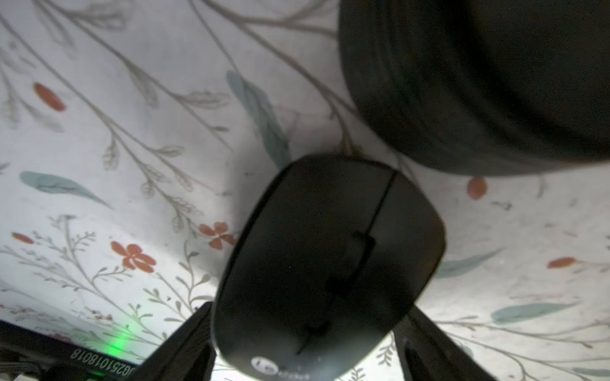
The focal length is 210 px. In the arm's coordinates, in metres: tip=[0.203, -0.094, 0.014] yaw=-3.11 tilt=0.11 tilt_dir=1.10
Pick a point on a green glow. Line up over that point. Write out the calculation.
Green glow: at (118, 342)
Where the gripper would land: (304, 299)
Offset right in the picture ≈ -0.125 m
Offset up in the picture ≈ -0.062 m
Picture right, in the arm's axes = (cos(yaw), sin(yaw)) = (cos(-3.11), sin(-3.11)) = (-1.000, -0.032)
Picture up, in the arm's axes = (-sin(yaw), cos(yaw)) = (0.032, -1.000)
Move = offset right × picture right + offset up × picture up = -0.125 × (-1.000, -0.032) + (-0.062) × (0.032, -1.000) = (0.123, 0.066) m
Target = tip + move = (0.203, -0.094) + (0.123, 0.066) = (0.326, -0.028) m
Length of the move = √(0.123² + 0.066²) = 0.140 m
Lined up already (within 0.02 m)? 0.140 ≥ 0.02, so no
